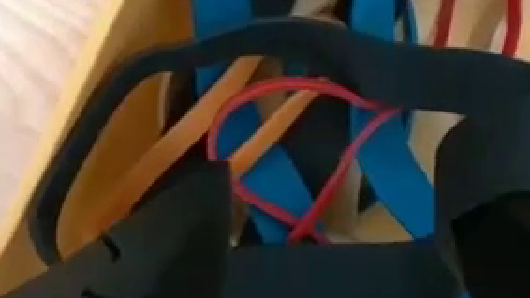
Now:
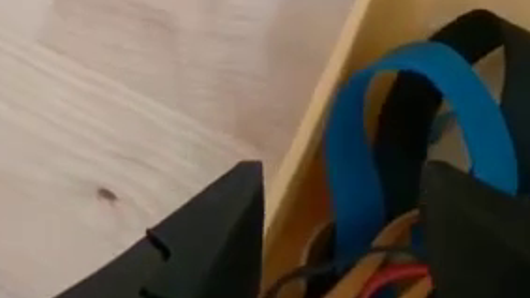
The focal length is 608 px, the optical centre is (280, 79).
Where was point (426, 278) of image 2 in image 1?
[297, 89]
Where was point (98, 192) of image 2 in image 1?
out of view
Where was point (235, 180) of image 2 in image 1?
on the gripper
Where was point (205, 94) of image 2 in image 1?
out of view
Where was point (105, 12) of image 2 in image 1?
out of view
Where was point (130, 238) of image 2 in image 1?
out of view
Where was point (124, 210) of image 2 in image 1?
out of view
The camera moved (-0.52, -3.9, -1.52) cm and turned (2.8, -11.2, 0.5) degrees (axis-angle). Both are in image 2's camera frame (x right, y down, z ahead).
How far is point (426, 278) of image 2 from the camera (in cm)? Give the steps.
Same point in image 1: (297, 89)
Lens distortion: small
Without the rotation = (297, 89) rotated by (-2.8, 11.2, -0.5) degrees = (419, 119)
Parallax in y = 119 − 278 = -159 px
Pixels from centre = 119 − 79 = 40 px
Depth = (focal length × move down − pixels from centre × move ahead) ÷ parallax = (608 × (-3.9) − 40 × (-1.52)) ÷ (-159) = (-2371.2 − (-60.8)) ÷ (-159) = -2310.4 ÷ (-159) = 14.5 cm
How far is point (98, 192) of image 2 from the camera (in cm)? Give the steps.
Same point in image 1: out of view, so can't triangulate
Estimated depth ≈ 18.7 cm
